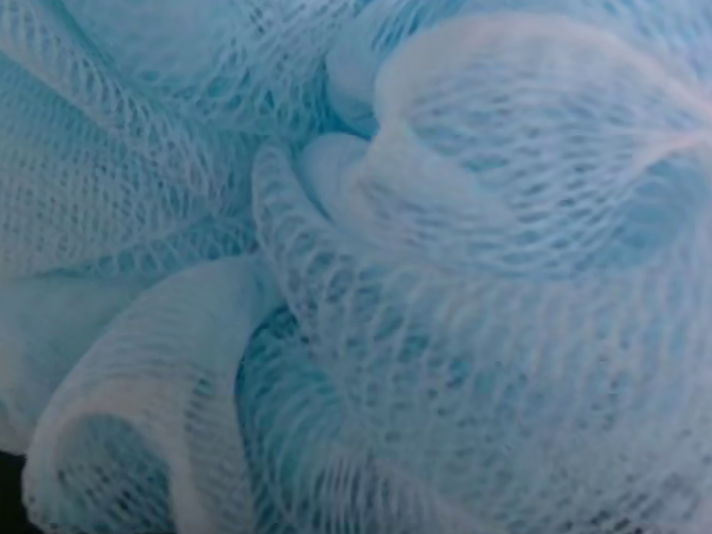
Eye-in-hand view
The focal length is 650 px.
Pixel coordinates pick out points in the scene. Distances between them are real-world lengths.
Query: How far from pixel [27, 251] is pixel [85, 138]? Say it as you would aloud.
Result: two centimetres
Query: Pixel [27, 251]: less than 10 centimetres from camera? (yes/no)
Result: yes
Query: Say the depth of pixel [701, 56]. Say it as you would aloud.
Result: eight centimetres
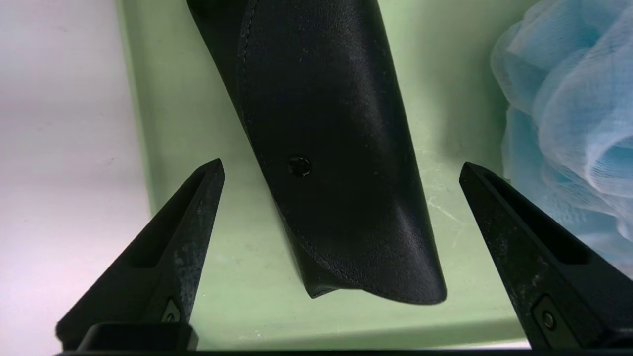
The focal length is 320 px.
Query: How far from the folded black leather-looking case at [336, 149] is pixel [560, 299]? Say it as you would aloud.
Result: nine centimetres
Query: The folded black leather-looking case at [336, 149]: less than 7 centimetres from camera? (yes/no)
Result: no
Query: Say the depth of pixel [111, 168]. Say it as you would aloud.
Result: sixteen centimetres
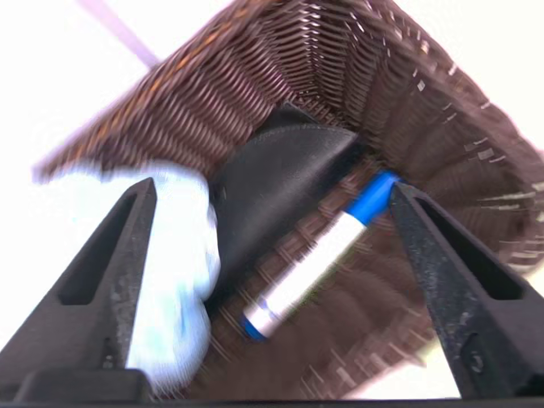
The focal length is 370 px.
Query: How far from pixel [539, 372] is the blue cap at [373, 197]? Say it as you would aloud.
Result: twenty-one centimetres
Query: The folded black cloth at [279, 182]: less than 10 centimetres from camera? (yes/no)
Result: no
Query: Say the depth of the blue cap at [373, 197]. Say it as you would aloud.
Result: twenty-seven centimetres
